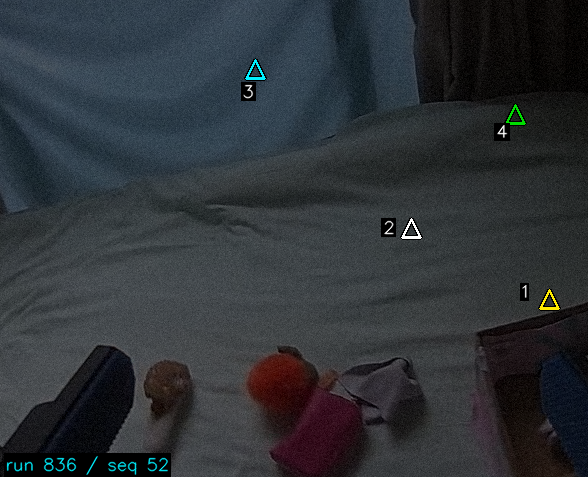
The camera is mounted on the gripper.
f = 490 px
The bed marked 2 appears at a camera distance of 70.8 cm.
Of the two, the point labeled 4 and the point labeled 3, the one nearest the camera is the point labeled 4.
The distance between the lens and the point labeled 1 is 55.8 cm.
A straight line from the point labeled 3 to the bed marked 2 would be 58.3 cm long.
